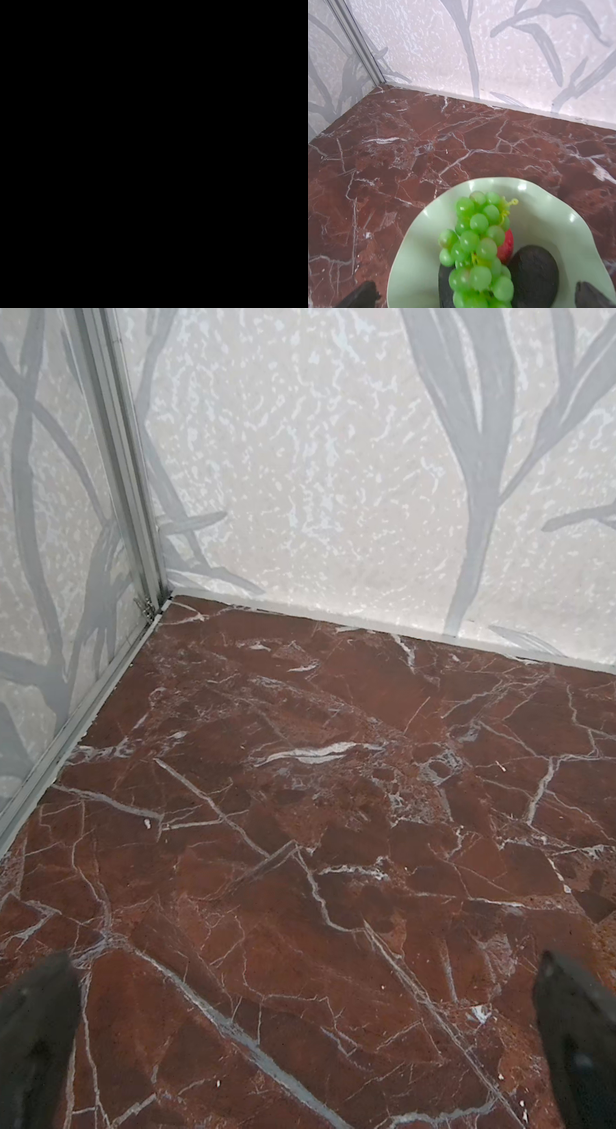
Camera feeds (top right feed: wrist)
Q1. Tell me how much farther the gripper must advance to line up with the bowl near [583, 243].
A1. about 0.099 m

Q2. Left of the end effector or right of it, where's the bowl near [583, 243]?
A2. right

